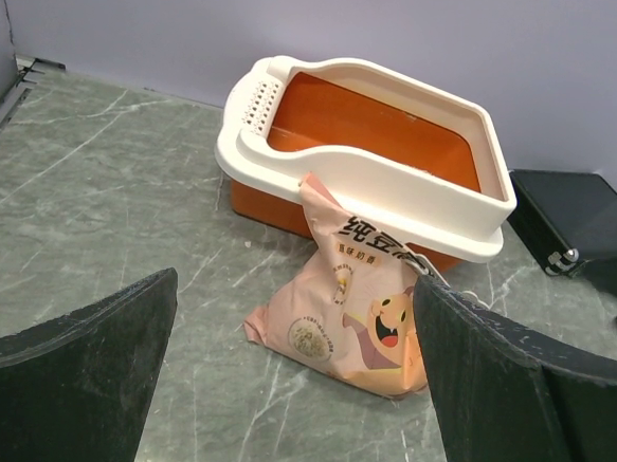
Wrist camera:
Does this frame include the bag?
yes
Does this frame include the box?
yes
